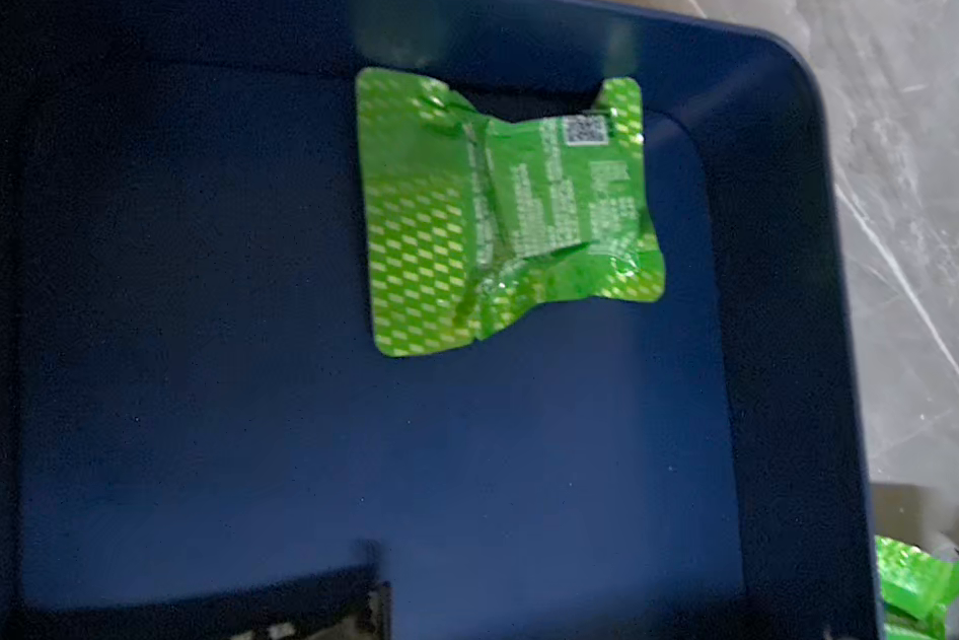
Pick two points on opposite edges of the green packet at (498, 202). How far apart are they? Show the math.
Actual size ≈ 7.8 cm
Edge pixels: (365, 214), (643, 191)
Size in the image = √((643 − 365)² + (214 − 191)²) = 279 px
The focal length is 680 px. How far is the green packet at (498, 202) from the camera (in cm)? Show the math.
Depth = focal length × actual size / size in the image = 680 × 7.8 / 279 = 19.0 cm
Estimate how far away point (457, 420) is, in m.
0.19
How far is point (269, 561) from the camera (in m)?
0.16
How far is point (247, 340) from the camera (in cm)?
16.7
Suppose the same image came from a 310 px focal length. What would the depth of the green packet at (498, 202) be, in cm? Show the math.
Depth = focal length × actual size / size in the image = 310 × 7.8 / 279 = 8.7 cm
